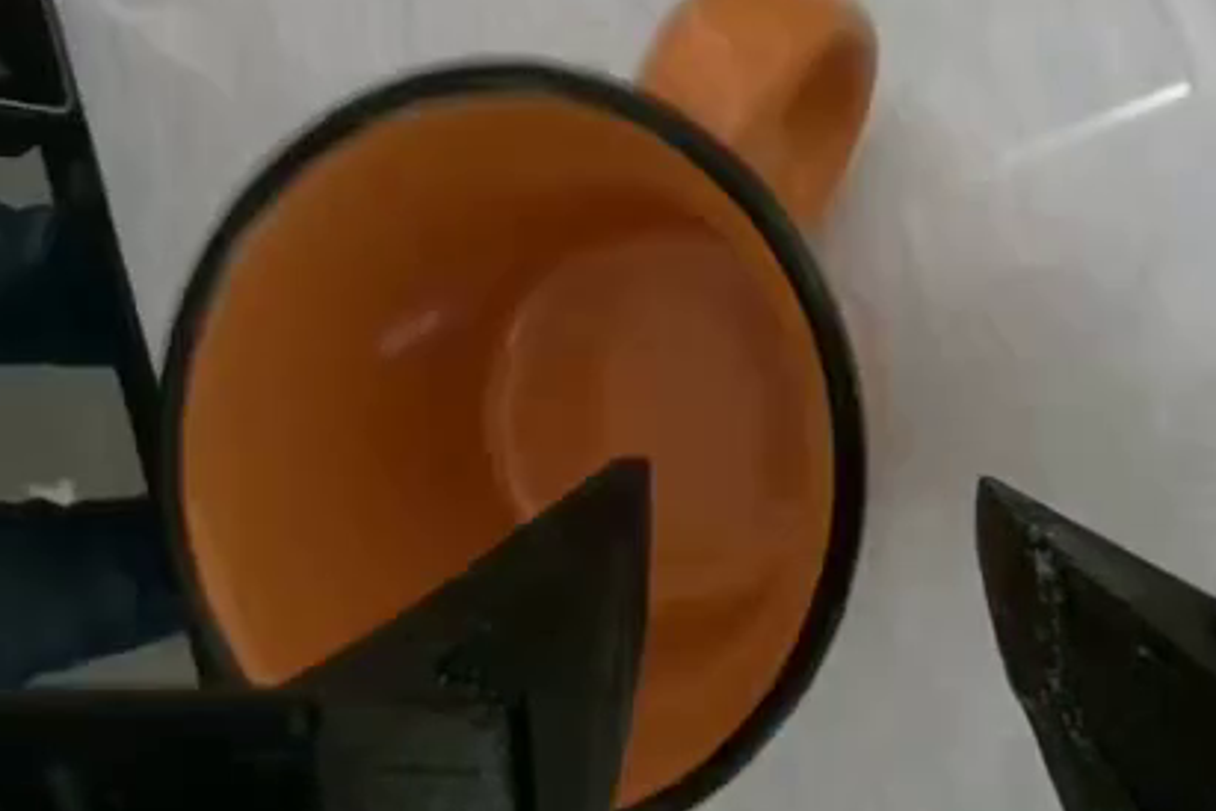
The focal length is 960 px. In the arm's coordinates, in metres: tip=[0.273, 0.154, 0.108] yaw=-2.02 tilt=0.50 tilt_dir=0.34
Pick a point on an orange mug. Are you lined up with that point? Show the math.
Orange mug: at (510, 297)
Spot straight below the gripper: (825, 476)
Gap right in the image ≈ -0.088 m
Gap up in the image ≈ 0.023 m
Image right, in the arm's axes = (cos(yaw), sin(yaw)) = (cos(-2.02), sin(-2.02)) = (-0.434, -0.901)
Image up, in the arm's axes = (-sin(yaw), cos(yaw)) = (0.901, -0.434)
Move = gap right × image right + gap up × image up = -0.088 × (-0.434, -0.901) + 0.023 × (0.901, -0.434) = (0.059, 0.069) m
Goal = tip + move = (0.273, 0.154) + (0.059, 0.069) = (0.332, 0.223) m
Length of the move = √(0.059² + 0.069²) = 0.091 m
Lined up (within 0.02 m)? 0.091 ≥ 0.02, so no
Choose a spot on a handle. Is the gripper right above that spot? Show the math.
Handle: at (758, 60)
Spot straight below the gripper: (825, 476)
Gap right in the image ≈ -0.016 m
Gap up in the image ≈ 0.059 m
Image right, in the arm's axes = (cos(yaw), sin(yaw)) = (cos(-2.02), sin(-2.02)) = (-0.434, -0.901)
Image up, in the arm's axes = (-sin(yaw), cos(yaw)) = (0.901, -0.434)
Move = gap right × image right + gap up × image up = -0.016 × (-0.434, -0.901) + 0.059 × (0.901, -0.434) = (0.060, -0.011) m
Goal = tip + move = (0.273, 0.154) + (0.060, -0.011) = (0.333, 0.143) m
Length of the move = √(0.060² + (-0.011)²) = 0.061 m
Lined up (within 0.02 m)? 0.061 ≥ 0.02, so no
